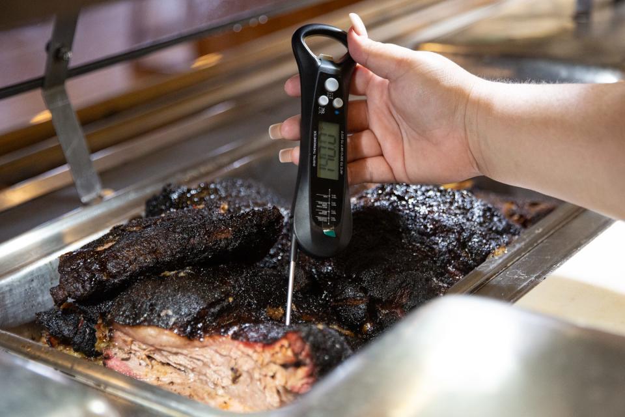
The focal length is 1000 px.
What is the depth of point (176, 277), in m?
0.69
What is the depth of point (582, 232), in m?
0.80
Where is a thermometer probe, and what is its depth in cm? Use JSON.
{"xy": [319, 154], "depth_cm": 73.6}
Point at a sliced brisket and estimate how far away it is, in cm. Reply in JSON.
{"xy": [229, 362], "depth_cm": 64.8}
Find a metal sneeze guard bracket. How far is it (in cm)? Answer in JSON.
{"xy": [66, 109], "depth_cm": 86.0}
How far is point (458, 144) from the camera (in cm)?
80.2
